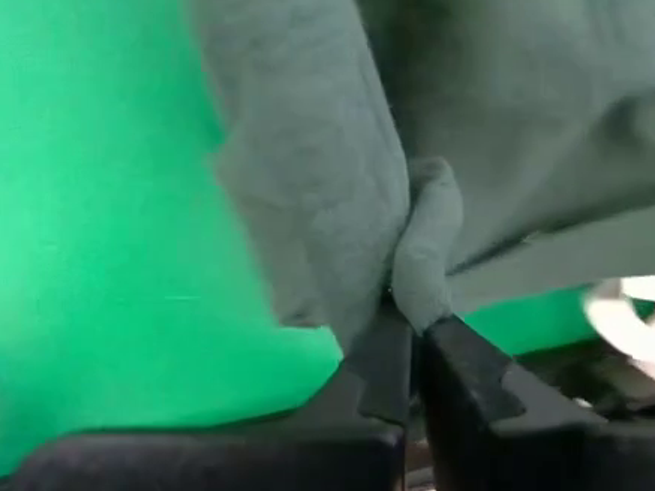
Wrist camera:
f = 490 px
**Q: distance between the spot at (x=489, y=437) and the spot at (x=459, y=424)? Use inches.**
Roughly 0.5 inches.

**I need to know: is the spot at (x=459, y=424) over 5 inches from the camera? Reply YES or NO.**
NO.

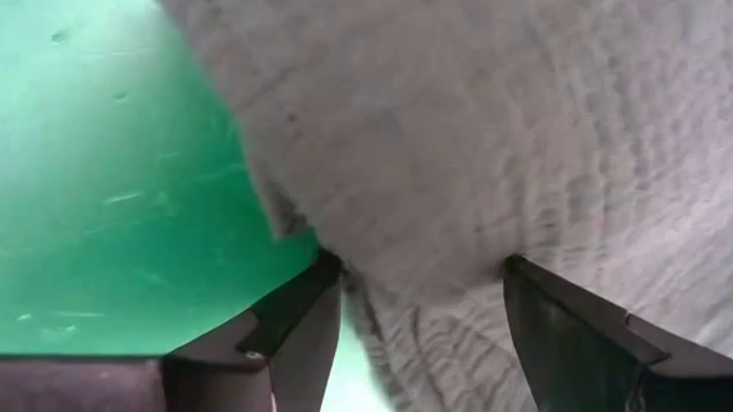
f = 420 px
**Q: distance between the spot at (x=685, y=309) and the spot at (x=152, y=64)? Use inches.**
Roughly 7.0 inches.

**I need to know: is the spot at (x=398, y=44) over 8 inches from the camera? Reply YES or NO.**
NO.

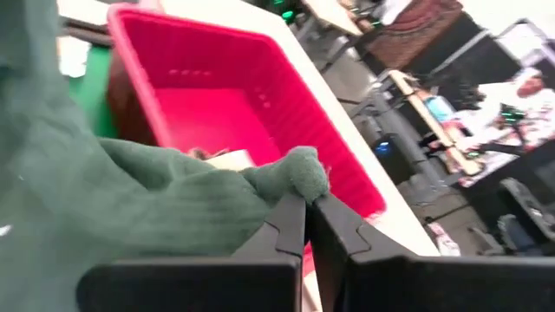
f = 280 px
**Q: distance between the spot at (x=414, y=190) and the spot at (x=477, y=193)? Use inches.**
Roughly 25.1 inches.

**I need to know: is the spot at (x=506, y=186) over 200 inches from the camera? Reply YES or NO.**
NO.

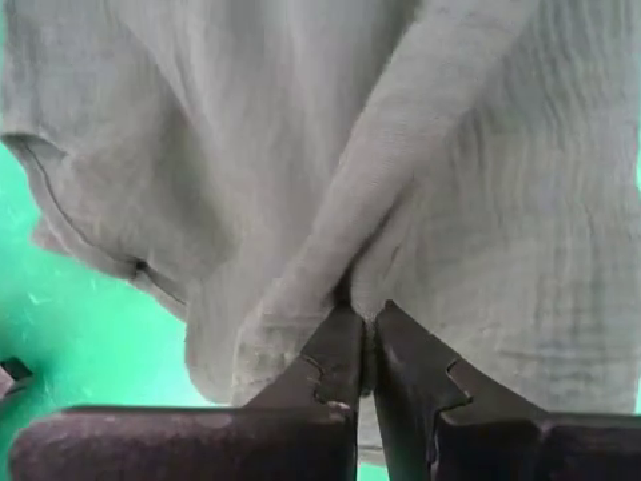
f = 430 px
**Q: distance between the spot at (x=38, y=311) and the spot at (x=425, y=356)? Use inches.**
Roughly 8.7 inches.

**I need to know: is the spot at (x=42, y=171) over 18 inches from the camera? Reply YES or NO.**
NO.

